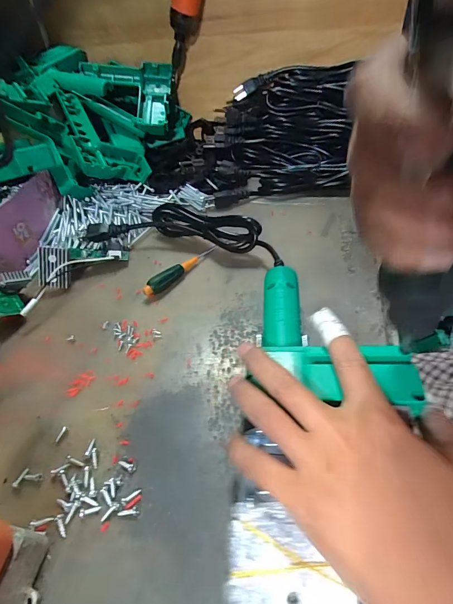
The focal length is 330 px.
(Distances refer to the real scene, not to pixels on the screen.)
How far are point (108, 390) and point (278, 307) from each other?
0.544 feet

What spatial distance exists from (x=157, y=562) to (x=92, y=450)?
8.9 centimetres

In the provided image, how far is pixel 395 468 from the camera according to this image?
15.7 centimetres

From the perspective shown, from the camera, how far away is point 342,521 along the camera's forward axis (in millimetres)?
153

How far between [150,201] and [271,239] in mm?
207

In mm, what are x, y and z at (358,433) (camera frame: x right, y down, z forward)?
(69, 68, 173)

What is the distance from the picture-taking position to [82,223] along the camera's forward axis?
0.463 m

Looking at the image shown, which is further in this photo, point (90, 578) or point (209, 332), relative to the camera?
point (209, 332)

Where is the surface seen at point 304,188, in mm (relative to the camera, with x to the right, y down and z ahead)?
(114, -164, 484)

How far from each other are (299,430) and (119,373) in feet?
0.597

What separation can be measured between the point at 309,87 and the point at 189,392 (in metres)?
0.490

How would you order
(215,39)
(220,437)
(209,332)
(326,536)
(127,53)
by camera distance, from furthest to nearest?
(127,53), (215,39), (209,332), (220,437), (326,536)

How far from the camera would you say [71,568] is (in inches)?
8.20

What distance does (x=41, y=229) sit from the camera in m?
0.451

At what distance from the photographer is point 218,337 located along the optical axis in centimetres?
32.0

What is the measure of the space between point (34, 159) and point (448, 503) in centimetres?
47.5

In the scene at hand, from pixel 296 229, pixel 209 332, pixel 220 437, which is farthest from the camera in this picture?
pixel 296 229

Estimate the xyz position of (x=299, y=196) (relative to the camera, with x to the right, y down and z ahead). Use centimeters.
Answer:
(10.6, -15.3, 48.4)

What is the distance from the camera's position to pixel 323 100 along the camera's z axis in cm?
51.1

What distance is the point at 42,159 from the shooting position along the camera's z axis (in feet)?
1.301

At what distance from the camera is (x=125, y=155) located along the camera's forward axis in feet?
1.778

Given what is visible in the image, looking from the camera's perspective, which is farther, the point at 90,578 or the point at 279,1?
the point at 279,1
